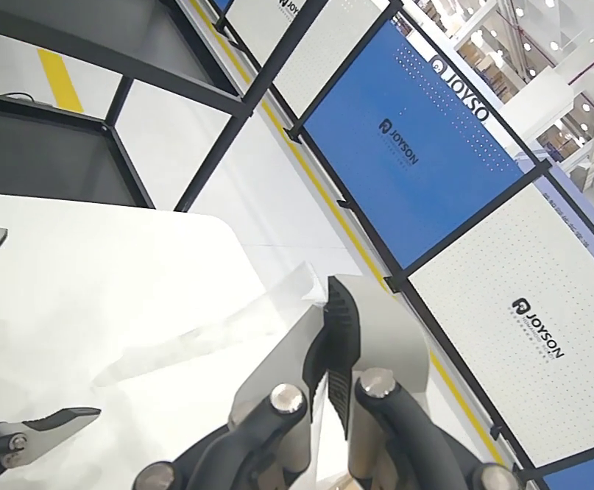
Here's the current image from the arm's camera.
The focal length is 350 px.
[request] How far away does the surface at column 404, row 261 sit from the point where this was shot? Reply in plain English.
[reply] Roughly 233.0 centimetres from the viewpoint.
[request] Guess how far the surface at column 322, row 160 is from the lens. Reply in plain English.
[reply] Its depth is about 275.0 centimetres.
[request] how far away is the surface at column 11, row 170 from the camera in this shot
Reply in plain English.
[reply] Around 74.2 centimetres.
[request] In this picture, how far from the camera is the surface at column 198, row 239? Reply in plain English.
[reply] The camera is 54.7 centimetres from the surface at column 198, row 239.
[request] Say which is more distant from the camera: the surface at column 34, row 106 or the surface at column 340, row 76. Reply in plain English.
[reply] Probably the surface at column 340, row 76.
